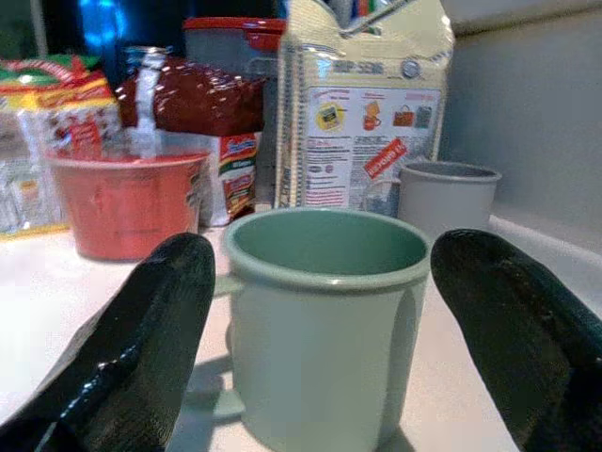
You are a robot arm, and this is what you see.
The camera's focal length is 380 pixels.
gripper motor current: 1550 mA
What's the 3D distance the spot at pixel (446,31) to the upright green mug @ (324,320)?

About 343 millimetres.

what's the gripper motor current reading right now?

the gripper motor current is 1550 mA.

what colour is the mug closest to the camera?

pale green

Work out how far the upright green mug @ (324,320) is from the camera's viewpoint.

About 128 millimetres.

Estimate the real-world distance between the spot at pixel (492,382) and the spot at pixel (259,372).

About 95 millimetres.

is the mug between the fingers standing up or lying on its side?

it's standing upright with its open top facing up.

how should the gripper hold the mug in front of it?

squeeze it gently on both sides of the body and keep it level so nothing inside spills.

Between the spot at pixel (139,324) and the spot at pixel (400,175), how far is it?

About 320 millimetres.

